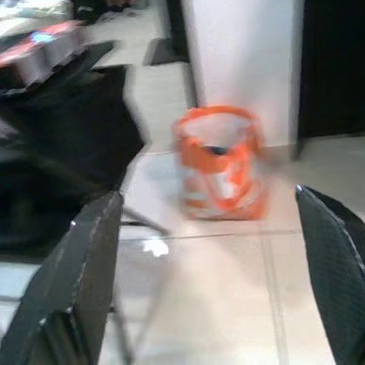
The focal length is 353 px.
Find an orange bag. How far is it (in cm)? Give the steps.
Position in the image: (220, 162)
Opposite edges: (180, 166), (258, 160)
Span in pixels = sqrt((258 - 180)**2 + (166 - 160)**2) = 78 px
Physical span ~ 25.6 cm
Depth = focal length * physical span / span in pixels = 353 * 25.6 / 78 = 115.9 cm
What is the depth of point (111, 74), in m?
0.911
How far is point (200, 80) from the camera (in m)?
1.150
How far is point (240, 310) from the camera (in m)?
0.925
